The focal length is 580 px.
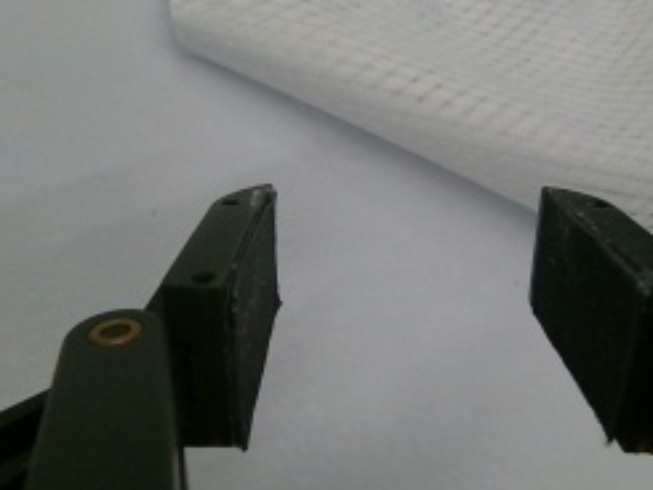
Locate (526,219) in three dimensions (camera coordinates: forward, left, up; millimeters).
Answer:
(200, -70, 9)

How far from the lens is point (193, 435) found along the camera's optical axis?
8.1cm

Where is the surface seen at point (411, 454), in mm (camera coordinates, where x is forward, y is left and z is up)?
(158, -23, -57)

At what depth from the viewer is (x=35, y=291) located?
143 mm

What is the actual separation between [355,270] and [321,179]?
0.03 metres

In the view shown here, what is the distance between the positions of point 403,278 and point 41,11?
0.438 feet

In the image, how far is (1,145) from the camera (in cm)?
15.3

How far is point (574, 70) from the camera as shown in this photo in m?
0.23

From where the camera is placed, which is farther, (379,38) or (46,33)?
(379,38)

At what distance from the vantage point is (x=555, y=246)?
0.10m

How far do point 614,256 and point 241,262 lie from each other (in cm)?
5.2

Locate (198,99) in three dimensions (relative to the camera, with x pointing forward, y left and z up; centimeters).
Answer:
(17.6, 3.9, 4.4)

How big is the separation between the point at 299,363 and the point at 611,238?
9.5 centimetres

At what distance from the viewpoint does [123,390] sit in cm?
6.2

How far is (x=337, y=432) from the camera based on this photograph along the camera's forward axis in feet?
0.51

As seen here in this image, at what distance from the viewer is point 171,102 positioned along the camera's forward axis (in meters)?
0.17

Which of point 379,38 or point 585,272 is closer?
point 585,272

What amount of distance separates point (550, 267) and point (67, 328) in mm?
111

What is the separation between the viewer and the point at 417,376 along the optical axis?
167mm

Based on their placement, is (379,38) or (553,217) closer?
(553,217)

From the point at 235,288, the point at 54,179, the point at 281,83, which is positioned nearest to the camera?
the point at 235,288

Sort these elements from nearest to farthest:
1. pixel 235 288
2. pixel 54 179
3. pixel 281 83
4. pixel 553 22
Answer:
1. pixel 235 288
2. pixel 54 179
3. pixel 281 83
4. pixel 553 22

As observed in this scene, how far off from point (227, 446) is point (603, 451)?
14.4 cm
